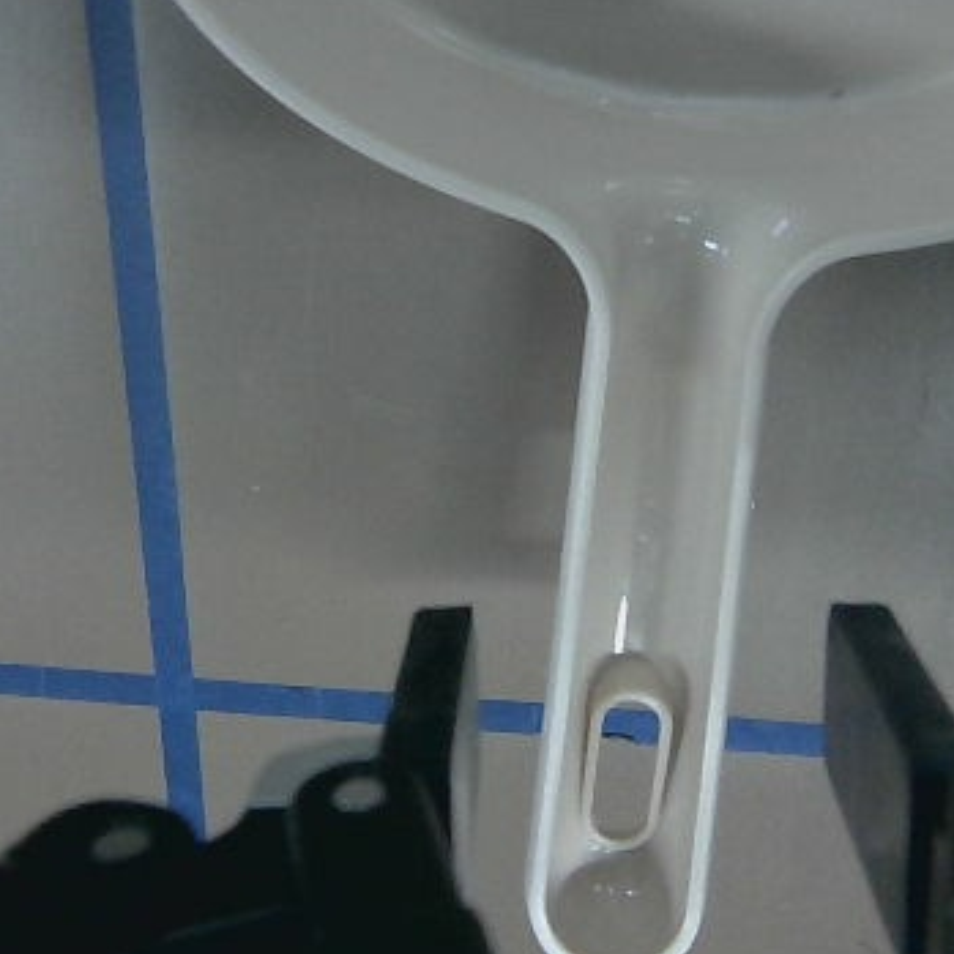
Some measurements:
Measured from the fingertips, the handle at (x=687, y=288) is 7 centimetres away.
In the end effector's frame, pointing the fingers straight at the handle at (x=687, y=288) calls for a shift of 1 centimetre to the right and 4 centimetres up.
